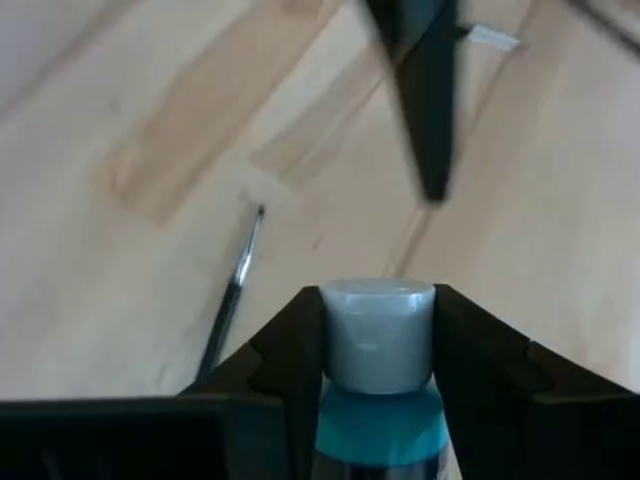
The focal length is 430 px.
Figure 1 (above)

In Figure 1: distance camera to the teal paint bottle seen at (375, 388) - 8.7cm
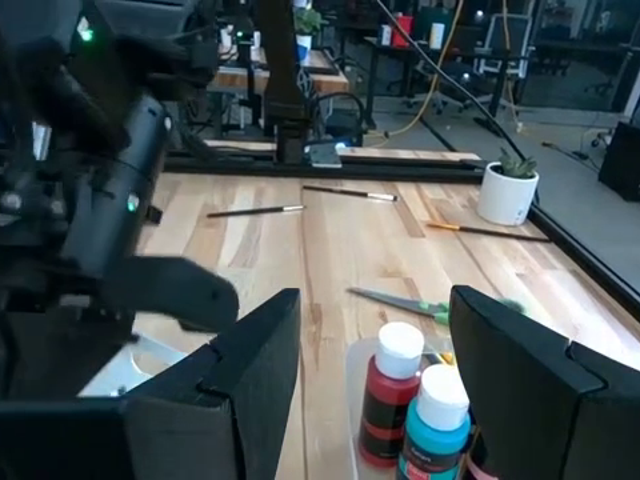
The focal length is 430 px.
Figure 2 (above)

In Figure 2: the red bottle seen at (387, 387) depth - 24.7cm
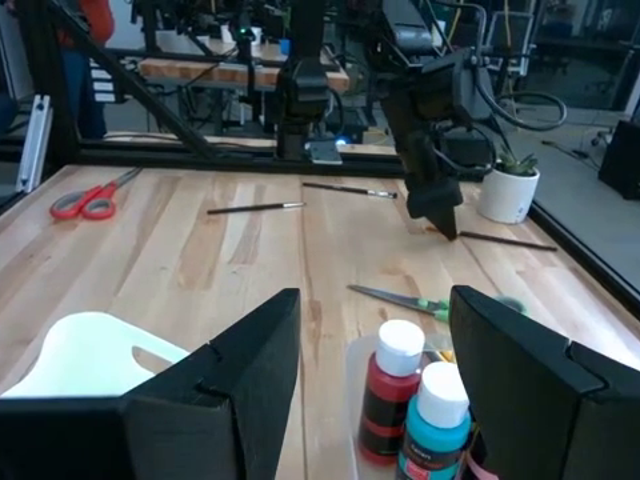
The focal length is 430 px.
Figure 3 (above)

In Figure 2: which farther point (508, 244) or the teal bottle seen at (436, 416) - Point (508, 244)
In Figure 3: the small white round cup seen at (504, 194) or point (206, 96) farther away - Point (206, 96)
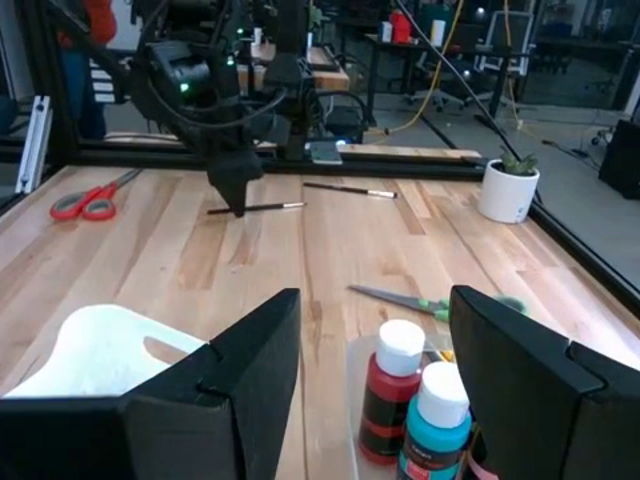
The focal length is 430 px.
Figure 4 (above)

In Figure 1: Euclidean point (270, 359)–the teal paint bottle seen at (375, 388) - 2.8cm
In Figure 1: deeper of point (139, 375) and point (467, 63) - Point (467, 63)
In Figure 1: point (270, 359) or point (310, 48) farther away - Point (310, 48)
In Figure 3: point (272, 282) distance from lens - 46.6cm
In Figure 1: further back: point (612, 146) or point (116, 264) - Point (612, 146)
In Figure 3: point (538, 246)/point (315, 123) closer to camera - Point (538, 246)
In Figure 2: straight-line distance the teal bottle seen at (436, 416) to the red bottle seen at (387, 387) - 3.4cm
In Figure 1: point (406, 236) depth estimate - 20.5cm
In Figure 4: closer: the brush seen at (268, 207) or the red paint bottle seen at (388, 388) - The red paint bottle
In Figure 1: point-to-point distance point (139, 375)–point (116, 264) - 4.6cm
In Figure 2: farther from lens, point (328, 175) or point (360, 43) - Point (360, 43)
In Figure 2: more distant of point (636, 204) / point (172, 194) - Point (636, 204)
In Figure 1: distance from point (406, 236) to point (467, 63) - 12.4cm
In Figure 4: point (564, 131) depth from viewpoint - 459.3cm
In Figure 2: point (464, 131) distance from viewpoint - 442.1cm
